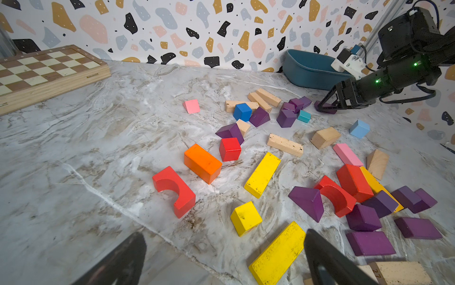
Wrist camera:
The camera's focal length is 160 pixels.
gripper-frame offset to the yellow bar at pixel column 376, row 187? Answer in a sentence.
In the end effector's own frame, reaching the yellow bar at pixel column 376, row 187 takes a move of 28.8 cm to the right, 11.1 cm down and 17.5 cm forward.

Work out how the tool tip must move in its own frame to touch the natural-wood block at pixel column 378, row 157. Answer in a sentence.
Measured from the fingertips in the tool frame, the natural-wood block at pixel column 378, row 157 lies 34.1 cm to the right, 9.1 cm down and 24.4 cm forward.

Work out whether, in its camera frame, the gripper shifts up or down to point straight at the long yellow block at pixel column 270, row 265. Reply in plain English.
Down, toward the long yellow block at pixel column 270, row 265.

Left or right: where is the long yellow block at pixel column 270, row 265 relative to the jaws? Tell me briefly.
Right, that's it.

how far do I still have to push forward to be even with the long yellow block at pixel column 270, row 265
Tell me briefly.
4.5 cm in the pointing direction.

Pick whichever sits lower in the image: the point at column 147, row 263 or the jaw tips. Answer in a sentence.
The point at column 147, row 263 is lower in the image.

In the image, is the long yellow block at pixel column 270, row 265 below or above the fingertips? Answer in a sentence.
The long yellow block at pixel column 270, row 265 appears below the fingertips in the image.

